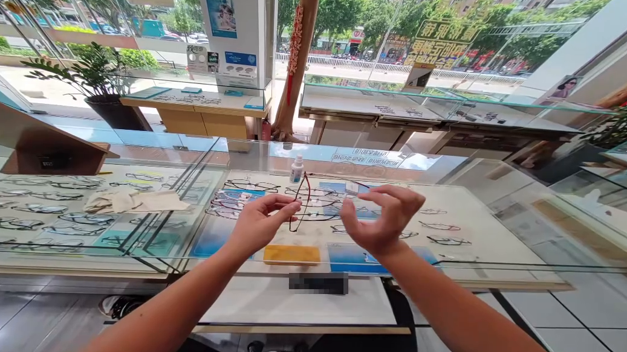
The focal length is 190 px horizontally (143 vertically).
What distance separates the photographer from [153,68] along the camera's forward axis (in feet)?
22.632

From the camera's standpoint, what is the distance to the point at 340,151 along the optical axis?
3.027 metres

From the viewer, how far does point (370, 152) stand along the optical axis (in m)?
3.369

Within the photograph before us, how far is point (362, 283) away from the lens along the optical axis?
1.878ft

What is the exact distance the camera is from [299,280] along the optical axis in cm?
51.3

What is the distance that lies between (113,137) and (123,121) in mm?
2000

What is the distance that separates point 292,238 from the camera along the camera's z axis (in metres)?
0.587

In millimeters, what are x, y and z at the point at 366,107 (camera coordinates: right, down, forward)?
(549, -956, 2105)

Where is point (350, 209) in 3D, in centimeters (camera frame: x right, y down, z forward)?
(5.2, 6.3, 27.2)

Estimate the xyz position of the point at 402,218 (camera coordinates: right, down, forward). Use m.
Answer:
(0.109, 0.069, 0.245)

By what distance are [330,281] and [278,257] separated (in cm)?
18.0

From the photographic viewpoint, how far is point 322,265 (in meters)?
0.524

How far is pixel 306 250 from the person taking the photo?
0.545m

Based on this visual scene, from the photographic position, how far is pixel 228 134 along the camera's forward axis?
6.375 ft

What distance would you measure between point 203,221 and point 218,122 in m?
1.588

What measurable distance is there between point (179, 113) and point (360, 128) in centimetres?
186.1
